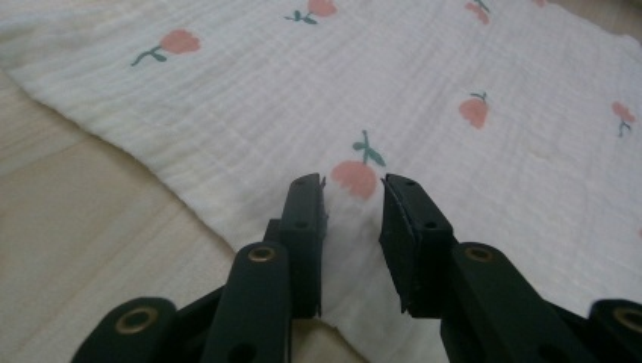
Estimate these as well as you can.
Q: Depth estimate for the point at <302, 38>, please. A rough figure will do.
A: Around 16 centimeters.
Q: How far from the camera would you say the point at <55, 203> is? A rough figure will do.
A: Around 10 centimeters.
Q: The point at <523, 83>: less than 33 centimeters from camera?
A: Yes.
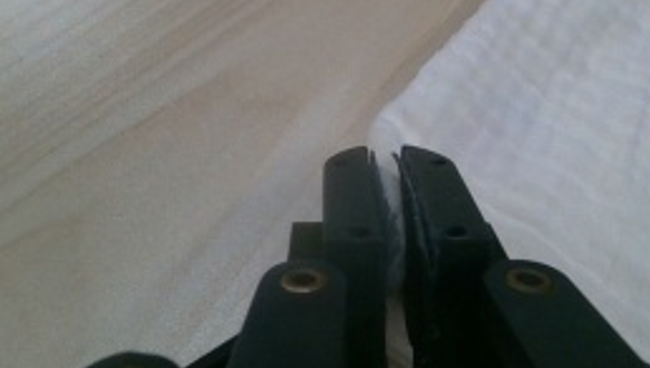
Q: Depth estimate for the point at <442, 200>, please. A rough figure will do.
A: Around 8 centimeters.
Q: How far from the camera would you say the point at <89, 263> is? A rough figure will do.
A: Around 11 centimeters.
Q: The point at <157, 230>: less than 5 centimeters from camera?
A: No.
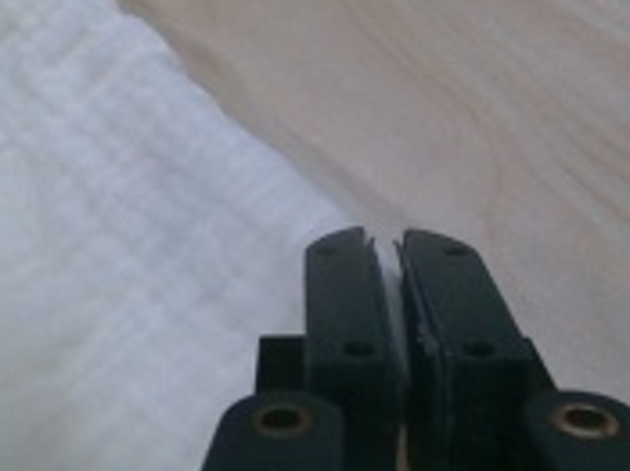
Q: Depth estimate for the point at <30, 289>, please. A rough figure will do.
A: Around 15 centimeters.
Q: How far from the camera would you say the point at <1, 170> is? A rough figure will do.
A: Around 17 centimeters.
Q: The point at <239, 372>: less than 20 centimeters from camera?
A: Yes.
